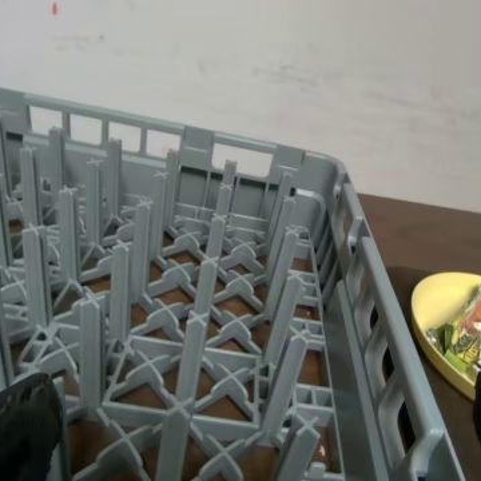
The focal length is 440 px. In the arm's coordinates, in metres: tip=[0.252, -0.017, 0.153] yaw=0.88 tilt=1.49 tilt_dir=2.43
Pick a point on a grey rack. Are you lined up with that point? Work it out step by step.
Grey rack: at (146, 218)
Spot straight below the gripper: below the picture
Gap right in the picture ≈ -0.066 m
Gap up in the picture ≈ 0.213 m
Picture right, in the arm's axes = (cos(yaw), sin(yaw)) = (cos(0.88), sin(0.88)) = (0.637, 0.771)
Picture up, in the arm's axes = (-sin(yaw), cos(yaw)) = (-0.771, 0.637)
Move = gap right * picture right + gap up * picture up = -0.066 * (0.637, 0.771) + 0.213 * (-0.771, 0.637) = (-0.206, 0.085) m
Target = tip + move = (0.252, -0.017) + (-0.206, 0.085) = (0.046, 0.068) m
Distance to move = sqrt((-0.206)^2 + 0.085^2) = 0.223 m
Lined up (within 0.02 m)? 0.223 >= 0.02, so no
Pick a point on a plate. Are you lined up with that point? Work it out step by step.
Plate: at (442, 291)
Spot straight below the gripper: below the picture
Gap right in the picture ≈ 0.214 m
Gap up in the picture ≈ 0.277 m
Picture right, in the arm's axes = (cos(yaw), sin(yaw)) = (cos(0.88), sin(0.88)) = (0.637, 0.771)
Picture up, in the arm's axes = (-sin(yaw), cos(yaw)) = (-0.771, 0.637)
Move = gap right * picture right + gap up * picture up = 0.214 * (0.637, 0.771) + 0.277 * (-0.771, 0.637) = (-0.077, 0.341) m
Target = tip + move = (0.252, -0.017) + (-0.077, 0.341) = (0.175, 0.324) m
Distance to move = sqrt((-0.077)^2 + 0.341^2) = 0.350 m
Lined up (within 0.02 m)? 0.350 >= 0.02, so no
